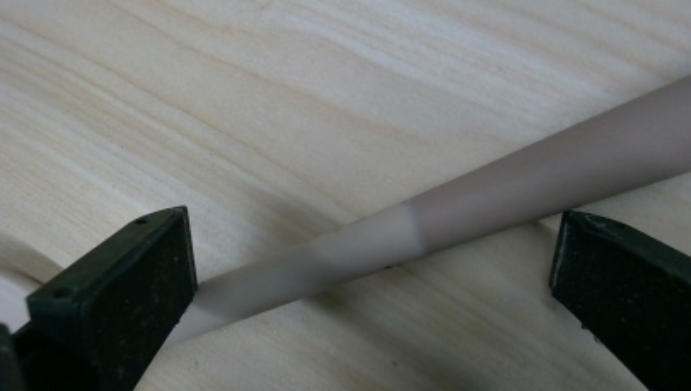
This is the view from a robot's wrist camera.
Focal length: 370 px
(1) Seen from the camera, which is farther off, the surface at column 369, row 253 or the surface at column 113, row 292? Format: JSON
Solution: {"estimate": "surface at column 369, row 253"}
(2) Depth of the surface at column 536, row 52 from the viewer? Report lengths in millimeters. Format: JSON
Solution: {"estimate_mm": 102}
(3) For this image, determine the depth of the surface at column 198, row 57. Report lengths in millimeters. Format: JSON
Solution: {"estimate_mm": 117}
